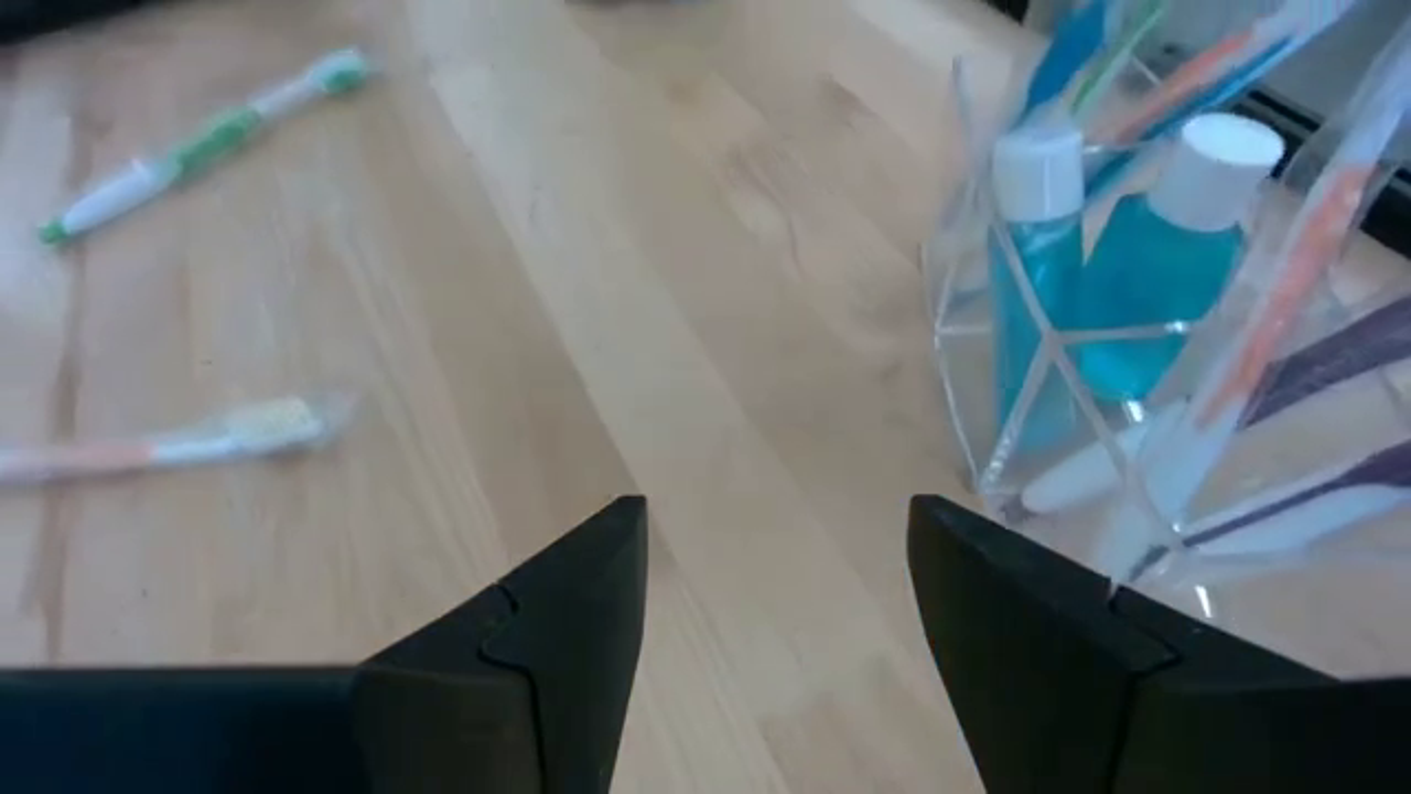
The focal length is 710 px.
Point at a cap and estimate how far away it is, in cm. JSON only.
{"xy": [1226, 153], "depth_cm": 15.9}
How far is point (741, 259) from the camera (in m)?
0.304
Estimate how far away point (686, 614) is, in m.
0.217
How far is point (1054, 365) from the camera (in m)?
0.195
